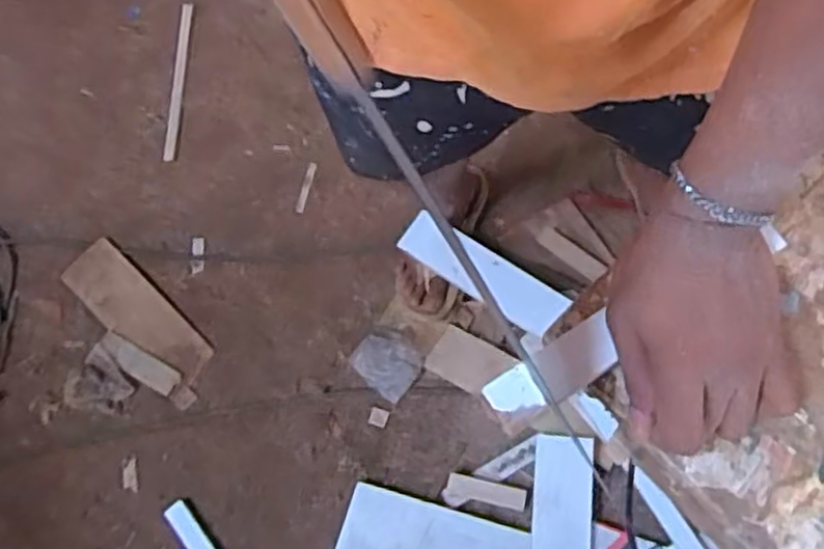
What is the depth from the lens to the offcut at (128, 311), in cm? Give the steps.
Opposite edges: (79, 255), (196, 377)
Real span across the view: about 29.3 cm
Apparent span = sqrt((196 - 79)^2 + (377 - 255)^2) = 169 px
Focal length: about 750 px
Depth = focal length * real span / apparent span = 750 * 29.3 / 169 = 130.0 cm
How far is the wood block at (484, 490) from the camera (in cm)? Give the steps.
Opposite edges: (443, 489), (526, 501)
Real span across the view: about 12.5 cm
Apparent span = sqrt((526 - 443)^2 + (501 - 489)^2) = 84 px
Depth = focal length * real span / apparent span = 750 * 12.5 / 84 = 111.6 cm
